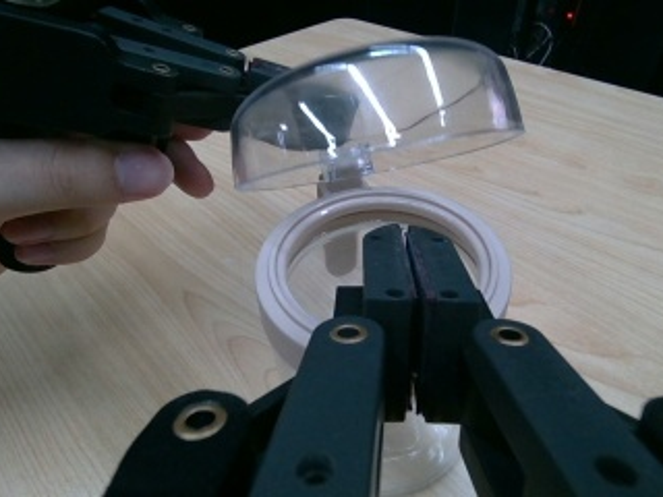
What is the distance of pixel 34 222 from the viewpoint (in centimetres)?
17.0

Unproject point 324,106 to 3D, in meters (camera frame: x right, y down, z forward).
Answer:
(-0.002, -0.038, 0.120)

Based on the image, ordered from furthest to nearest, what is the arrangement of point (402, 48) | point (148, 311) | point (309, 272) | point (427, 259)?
point (148, 311) → point (309, 272) → point (402, 48) → point (427, 259)

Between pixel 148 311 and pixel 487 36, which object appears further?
pixel 487 36

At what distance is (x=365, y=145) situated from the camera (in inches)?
4.62

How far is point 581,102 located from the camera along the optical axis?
419 mm

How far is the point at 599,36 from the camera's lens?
1.368 m

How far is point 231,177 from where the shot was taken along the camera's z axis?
1.168ft

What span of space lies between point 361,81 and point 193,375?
16.6 centimetres

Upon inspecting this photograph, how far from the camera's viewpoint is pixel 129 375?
226 millimetres

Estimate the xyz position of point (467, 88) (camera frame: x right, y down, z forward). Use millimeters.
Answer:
(36, -42, 116)

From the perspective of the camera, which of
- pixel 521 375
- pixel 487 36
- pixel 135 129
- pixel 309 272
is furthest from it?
pixel 487 36

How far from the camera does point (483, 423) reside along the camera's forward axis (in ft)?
0.226

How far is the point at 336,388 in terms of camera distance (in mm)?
60

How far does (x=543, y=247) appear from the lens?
271mm

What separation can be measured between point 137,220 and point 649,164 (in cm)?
38.4

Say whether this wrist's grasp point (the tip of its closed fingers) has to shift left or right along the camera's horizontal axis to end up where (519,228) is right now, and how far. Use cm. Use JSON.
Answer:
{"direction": "right", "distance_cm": 10.5}

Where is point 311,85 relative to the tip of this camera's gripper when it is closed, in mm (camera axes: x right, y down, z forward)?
(-23, -50, 10)

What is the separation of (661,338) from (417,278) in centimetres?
20.2

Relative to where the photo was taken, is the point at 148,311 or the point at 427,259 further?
the point at 148,311

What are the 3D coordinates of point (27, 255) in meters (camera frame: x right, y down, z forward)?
(-0.115, 0.003, 0.180)

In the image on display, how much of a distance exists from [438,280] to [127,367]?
0.642 feet

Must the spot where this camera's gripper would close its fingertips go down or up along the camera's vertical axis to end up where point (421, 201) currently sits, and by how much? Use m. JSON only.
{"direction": "up", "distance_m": 0.023}

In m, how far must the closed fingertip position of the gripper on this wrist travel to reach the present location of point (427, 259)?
0.019

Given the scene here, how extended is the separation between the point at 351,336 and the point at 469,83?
0.079 metres

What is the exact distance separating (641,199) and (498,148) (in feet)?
0.370

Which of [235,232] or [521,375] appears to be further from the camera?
[235,232]
